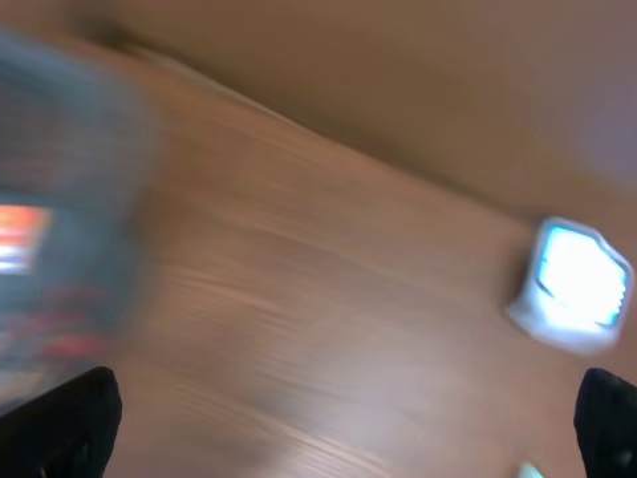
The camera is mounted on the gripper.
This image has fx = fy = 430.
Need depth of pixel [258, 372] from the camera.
0.504 m
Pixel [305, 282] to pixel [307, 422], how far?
0.167 m
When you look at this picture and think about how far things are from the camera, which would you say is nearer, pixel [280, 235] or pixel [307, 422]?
pixel [307, 422]
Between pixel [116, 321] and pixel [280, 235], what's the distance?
0.220 m
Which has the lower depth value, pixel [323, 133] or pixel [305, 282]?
pixel [305, 282]
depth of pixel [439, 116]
0.539 m
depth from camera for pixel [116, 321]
0.510 m
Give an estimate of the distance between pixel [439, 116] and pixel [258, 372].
0.385 m
